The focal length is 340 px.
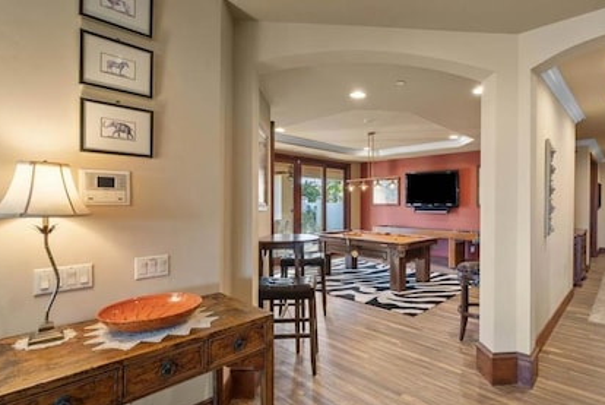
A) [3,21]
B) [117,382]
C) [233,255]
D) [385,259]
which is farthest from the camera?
[385,259]

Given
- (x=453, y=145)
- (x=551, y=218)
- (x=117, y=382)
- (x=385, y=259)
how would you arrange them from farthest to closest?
1. (x=453, y=145)
2. (x=385, y=259)
3. (x=551, y=218)
4. (x=117, y=382)

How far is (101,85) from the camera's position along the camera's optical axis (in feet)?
6.31

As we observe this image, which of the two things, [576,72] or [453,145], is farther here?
[453,145]

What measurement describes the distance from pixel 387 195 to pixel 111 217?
7786 millimetres

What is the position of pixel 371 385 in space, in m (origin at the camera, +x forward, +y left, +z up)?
(2.50, -0.55, -1.37)

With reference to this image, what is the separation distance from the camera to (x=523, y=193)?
2.28 metres

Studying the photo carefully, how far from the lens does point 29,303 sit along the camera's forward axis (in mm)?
1779

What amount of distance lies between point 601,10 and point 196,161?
106 inches

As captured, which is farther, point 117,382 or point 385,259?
point 385,259

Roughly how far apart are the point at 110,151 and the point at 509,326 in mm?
2807

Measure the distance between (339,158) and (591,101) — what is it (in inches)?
233

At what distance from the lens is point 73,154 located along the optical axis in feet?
6.18

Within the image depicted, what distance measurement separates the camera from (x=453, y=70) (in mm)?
2522

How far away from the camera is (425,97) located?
3.70 m

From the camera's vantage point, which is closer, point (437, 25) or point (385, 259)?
point (437, 25)

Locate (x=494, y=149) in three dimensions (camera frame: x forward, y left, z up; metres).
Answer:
(2.40, -1.48, 0.40)

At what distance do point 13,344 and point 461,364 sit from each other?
2.78 metres

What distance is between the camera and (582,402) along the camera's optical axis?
6.60 ft

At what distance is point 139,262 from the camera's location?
2.03 m

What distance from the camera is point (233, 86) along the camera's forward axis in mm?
2537

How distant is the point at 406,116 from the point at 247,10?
3.32 metres

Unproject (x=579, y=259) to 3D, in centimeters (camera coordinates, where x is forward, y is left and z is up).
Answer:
(481, -450, -92)
